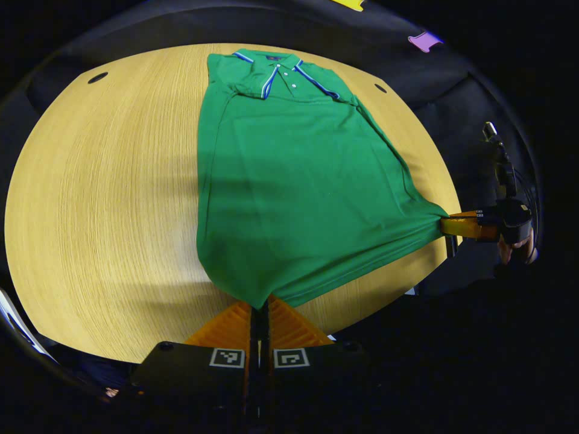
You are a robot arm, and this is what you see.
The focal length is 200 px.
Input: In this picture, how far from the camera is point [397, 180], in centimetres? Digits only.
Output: 28.3
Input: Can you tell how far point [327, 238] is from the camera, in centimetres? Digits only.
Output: 20.9
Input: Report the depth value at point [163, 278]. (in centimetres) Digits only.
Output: 14.0
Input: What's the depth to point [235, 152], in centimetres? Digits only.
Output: 19.5
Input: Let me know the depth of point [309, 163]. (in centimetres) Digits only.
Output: 22.6
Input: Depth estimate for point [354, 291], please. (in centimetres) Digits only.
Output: 21.0
